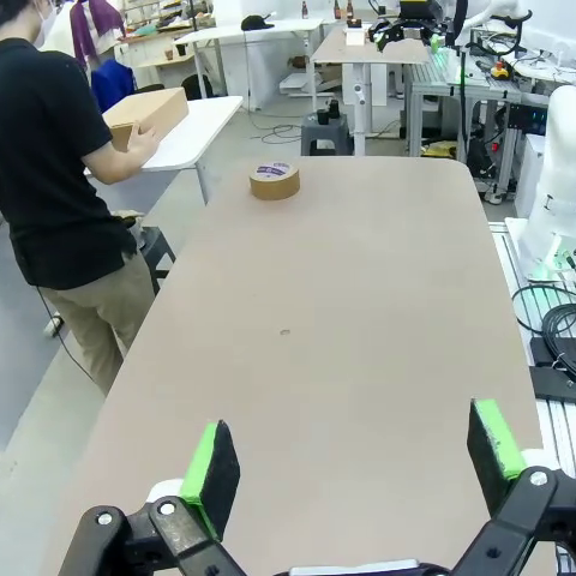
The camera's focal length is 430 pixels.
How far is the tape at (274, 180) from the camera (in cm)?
93.0
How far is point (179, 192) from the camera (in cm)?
285.9
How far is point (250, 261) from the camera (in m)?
0.779
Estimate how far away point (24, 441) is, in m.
1.464
